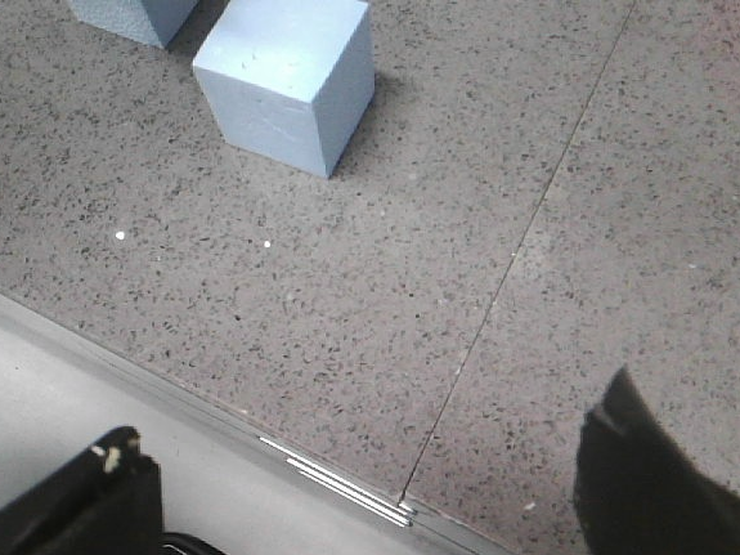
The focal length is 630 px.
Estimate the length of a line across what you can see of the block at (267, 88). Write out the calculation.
Physical size ≈ 8.6 cm
Edges: (202, 88), (373, 88)
Size in pixels = 373 - 202 = 171 px
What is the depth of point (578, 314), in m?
0.283
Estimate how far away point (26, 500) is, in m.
0.088
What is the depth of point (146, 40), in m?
0.355
